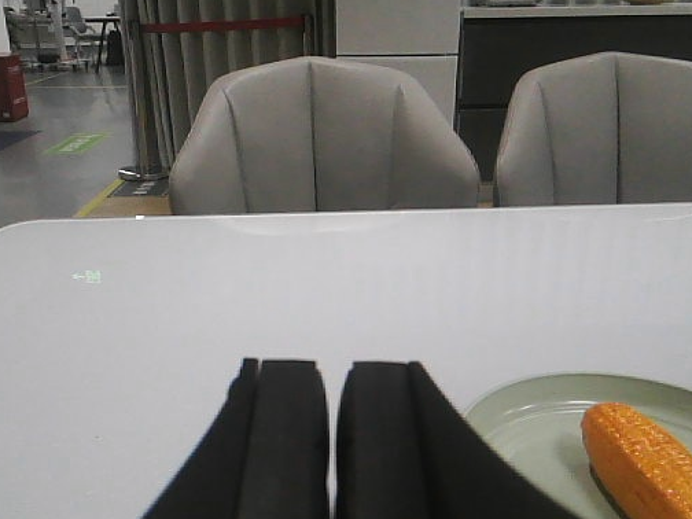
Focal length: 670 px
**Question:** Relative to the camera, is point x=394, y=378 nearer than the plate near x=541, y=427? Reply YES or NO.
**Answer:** YES

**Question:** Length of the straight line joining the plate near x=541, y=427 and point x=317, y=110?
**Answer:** 84.1 centimeters

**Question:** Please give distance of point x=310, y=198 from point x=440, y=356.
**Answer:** 68.5 centimeters

